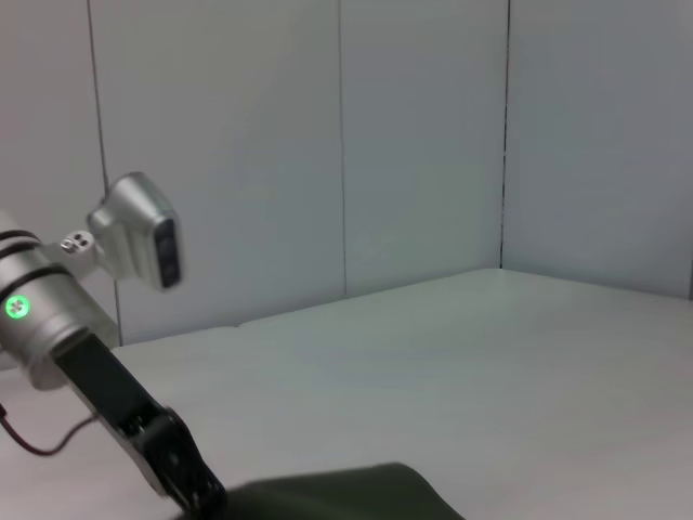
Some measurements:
Looking through the camera, the spot at (311, 142) is about 101.3 centimeters away.
Looking through the camera, the spot at (392, 120) is about 109.3 centimeters away.
Looking through the camera, the spot at (256, 88) is about 94.5 centimeters away.
Looking through the camera, the spot at (353, 335) is about 90.5 centimeters away.
